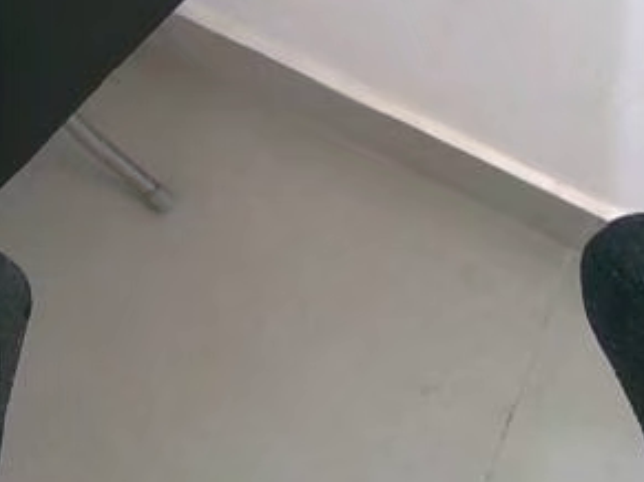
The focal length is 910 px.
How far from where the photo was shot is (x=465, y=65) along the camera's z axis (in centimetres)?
92.4

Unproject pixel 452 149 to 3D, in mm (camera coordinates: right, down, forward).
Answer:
(146, -105, 1031)

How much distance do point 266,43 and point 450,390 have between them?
44.3cm

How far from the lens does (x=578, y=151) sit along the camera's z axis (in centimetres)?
93.4

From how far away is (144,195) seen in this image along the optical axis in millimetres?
1070

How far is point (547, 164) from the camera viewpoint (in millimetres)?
969

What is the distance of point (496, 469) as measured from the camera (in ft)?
3.14

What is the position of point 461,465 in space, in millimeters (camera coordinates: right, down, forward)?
(140, 228, 954)

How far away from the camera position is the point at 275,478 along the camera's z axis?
3.009 ft

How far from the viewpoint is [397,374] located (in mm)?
995

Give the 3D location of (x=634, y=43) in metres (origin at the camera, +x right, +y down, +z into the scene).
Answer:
(0.278, -0.178, 0.818)

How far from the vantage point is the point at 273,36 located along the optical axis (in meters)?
1.03

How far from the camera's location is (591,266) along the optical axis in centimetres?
10.4
